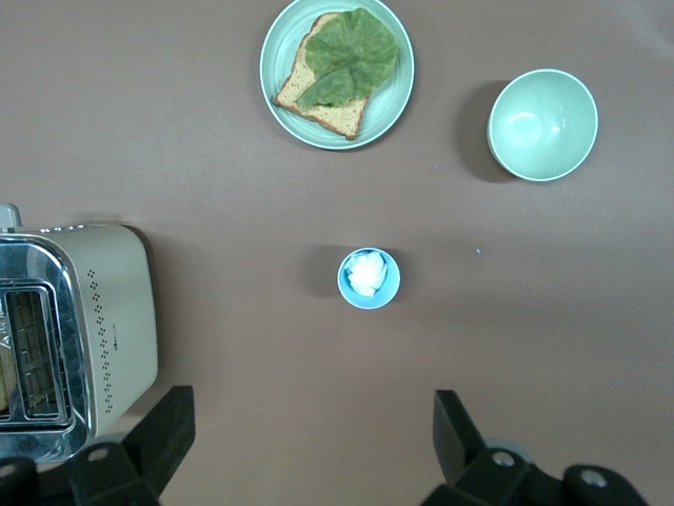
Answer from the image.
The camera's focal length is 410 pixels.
Printed on a clear overhead transparency and flipped over, which side of the light-blue tapered plastic cup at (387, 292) would the toaster show up on, left or right?
Answer: right
After rotating the image a quarter turn to the right, would the light-blue tapered plastic cup sit above or below the toaster?
Answer: below
